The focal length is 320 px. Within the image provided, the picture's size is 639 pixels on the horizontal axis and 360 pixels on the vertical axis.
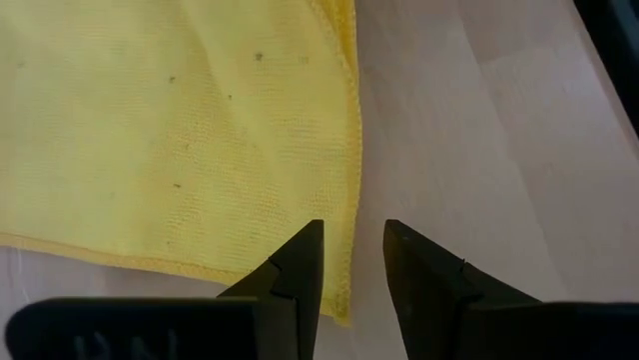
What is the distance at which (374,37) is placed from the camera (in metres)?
0.149

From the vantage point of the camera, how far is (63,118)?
16.5 cm

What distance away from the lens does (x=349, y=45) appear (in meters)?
0.143

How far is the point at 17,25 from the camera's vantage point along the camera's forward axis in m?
0.179

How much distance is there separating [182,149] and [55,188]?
0.071m

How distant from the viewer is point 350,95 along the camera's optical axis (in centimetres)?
14.0

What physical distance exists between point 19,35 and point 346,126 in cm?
19.1

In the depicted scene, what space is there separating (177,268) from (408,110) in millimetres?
124

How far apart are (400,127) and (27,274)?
0.189 m

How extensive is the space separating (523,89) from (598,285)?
82 millimetres

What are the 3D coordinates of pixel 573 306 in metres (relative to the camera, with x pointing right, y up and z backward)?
(0.027, -0.013, -0.035)

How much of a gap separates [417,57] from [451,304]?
0.118 meters

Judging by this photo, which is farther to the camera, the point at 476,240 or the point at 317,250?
the point at 476,240

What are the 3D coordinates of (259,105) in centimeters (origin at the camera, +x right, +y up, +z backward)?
(-2.9, 3.5, -14.7)

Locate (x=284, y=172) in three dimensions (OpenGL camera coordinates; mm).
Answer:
(-17, 5, -142)

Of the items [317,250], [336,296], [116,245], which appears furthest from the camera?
[116,245]

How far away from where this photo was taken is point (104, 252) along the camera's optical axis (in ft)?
0.491

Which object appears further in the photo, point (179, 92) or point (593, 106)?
point (179, 92)

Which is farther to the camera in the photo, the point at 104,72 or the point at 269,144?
the point at 104,72

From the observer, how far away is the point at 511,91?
0.450 ft

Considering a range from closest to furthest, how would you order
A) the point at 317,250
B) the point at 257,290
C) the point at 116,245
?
the point at 257,290 < the point at 317,250 < the point at 116,245

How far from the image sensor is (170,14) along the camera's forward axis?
166mm

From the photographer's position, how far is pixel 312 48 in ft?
0.478
